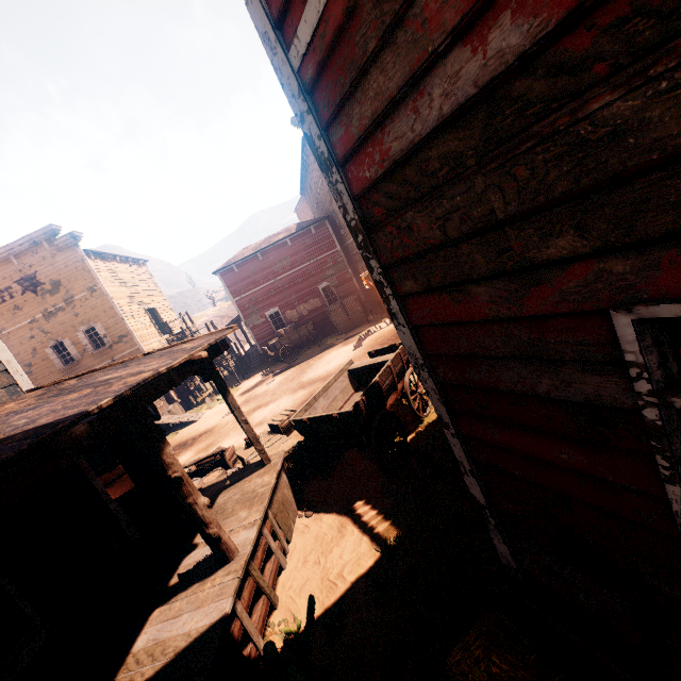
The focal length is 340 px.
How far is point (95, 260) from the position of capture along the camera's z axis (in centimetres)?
2025

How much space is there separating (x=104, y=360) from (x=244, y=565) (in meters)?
20.5

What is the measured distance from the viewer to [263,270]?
2258 cm

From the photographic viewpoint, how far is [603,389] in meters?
1.37

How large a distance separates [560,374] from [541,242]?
23.8 inches

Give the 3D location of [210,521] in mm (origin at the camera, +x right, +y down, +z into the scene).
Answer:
(-1732, 2410, 4523)

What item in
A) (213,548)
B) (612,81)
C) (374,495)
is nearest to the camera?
(612,81)

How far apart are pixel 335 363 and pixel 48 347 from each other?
17195 millimetres

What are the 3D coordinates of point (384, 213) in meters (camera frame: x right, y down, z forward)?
(0.25, -0.72, 1.94)

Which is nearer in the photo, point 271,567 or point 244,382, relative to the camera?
point 271,567

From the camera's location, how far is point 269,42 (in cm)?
197

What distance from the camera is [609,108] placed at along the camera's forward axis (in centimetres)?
94

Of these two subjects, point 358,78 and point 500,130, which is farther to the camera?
point 358,78

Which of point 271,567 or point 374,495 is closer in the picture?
point 271,567

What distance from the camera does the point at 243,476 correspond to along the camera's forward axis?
6926mm

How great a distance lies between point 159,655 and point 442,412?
421 cm

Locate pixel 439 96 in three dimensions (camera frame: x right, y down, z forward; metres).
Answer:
(0.39, -0.95, 1.33)

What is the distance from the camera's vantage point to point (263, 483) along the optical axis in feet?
20.5

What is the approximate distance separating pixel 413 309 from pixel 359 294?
2170cm

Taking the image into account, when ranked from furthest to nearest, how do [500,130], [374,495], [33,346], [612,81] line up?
[33,346] > [374,495] > [500,130] > [612,81]

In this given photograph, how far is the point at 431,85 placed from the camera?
134 centimetres

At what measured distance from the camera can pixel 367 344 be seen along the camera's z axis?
16.5 metres

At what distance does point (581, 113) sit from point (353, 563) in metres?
5.62
